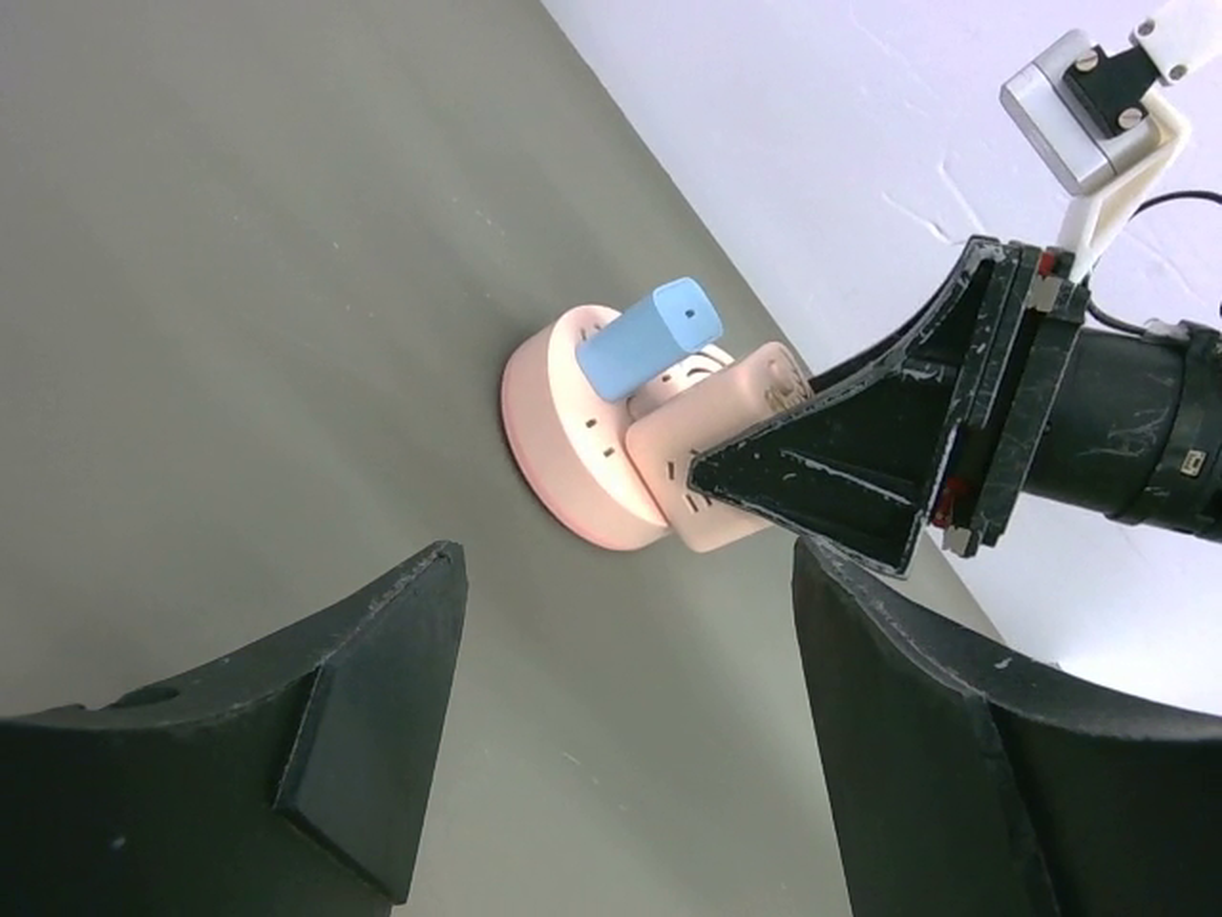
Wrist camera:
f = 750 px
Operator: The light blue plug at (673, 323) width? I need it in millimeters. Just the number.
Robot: 26
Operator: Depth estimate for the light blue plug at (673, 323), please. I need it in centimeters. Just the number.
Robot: 27.6
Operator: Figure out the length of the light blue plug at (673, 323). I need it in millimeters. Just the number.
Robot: 56
